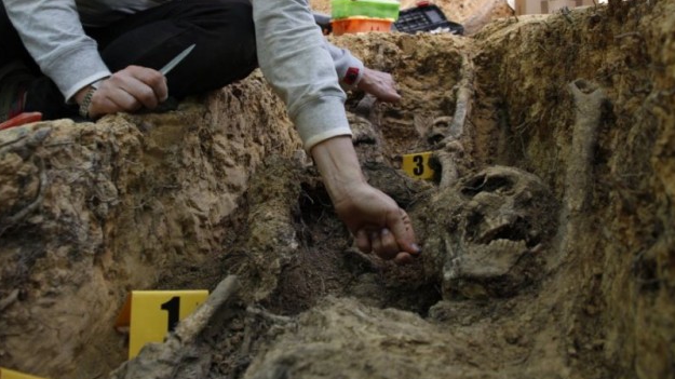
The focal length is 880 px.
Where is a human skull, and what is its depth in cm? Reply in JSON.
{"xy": [490, 233], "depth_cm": 116.4}
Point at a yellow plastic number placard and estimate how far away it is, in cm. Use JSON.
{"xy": [156, 314], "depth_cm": 115.1}
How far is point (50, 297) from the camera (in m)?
1.083
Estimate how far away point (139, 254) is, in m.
1.227
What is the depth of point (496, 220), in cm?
117.2
